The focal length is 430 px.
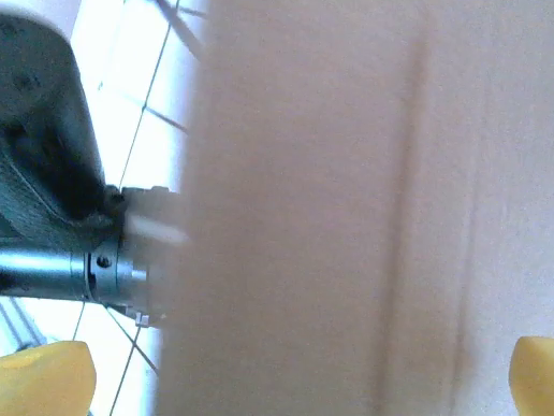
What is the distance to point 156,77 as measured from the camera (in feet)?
1.35

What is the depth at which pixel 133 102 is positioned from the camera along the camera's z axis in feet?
1.42

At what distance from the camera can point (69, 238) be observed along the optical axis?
0.17 meters

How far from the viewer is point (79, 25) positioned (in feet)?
1.74

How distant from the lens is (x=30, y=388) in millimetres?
75

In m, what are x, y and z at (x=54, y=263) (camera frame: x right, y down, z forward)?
(-0.094, 0.024, 0.182)

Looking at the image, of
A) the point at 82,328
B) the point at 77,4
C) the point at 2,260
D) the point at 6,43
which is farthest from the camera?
the point at 77,4

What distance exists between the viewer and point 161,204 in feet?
0.64

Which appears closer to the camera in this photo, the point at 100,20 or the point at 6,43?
the point at 6,43

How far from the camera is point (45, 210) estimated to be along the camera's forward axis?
0.487ft

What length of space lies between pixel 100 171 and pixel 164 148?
232 mm

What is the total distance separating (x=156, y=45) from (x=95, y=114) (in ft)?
0.40

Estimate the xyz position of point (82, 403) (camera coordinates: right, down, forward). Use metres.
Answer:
(-0.042, 0.042, 0.092)

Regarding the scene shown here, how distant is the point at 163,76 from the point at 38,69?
0.29 meters

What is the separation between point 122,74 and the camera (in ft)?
1.48

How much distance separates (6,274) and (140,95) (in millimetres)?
282

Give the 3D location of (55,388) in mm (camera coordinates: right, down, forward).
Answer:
(-43, 35, 82)

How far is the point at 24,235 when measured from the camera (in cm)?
16.2

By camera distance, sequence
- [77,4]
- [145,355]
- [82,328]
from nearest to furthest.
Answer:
[145,355] → [82,328] → [77,4]

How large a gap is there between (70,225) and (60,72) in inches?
2.30

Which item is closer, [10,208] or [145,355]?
[10,208]

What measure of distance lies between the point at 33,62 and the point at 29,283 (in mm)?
98

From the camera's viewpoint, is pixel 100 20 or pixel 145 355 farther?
pixel 100 20
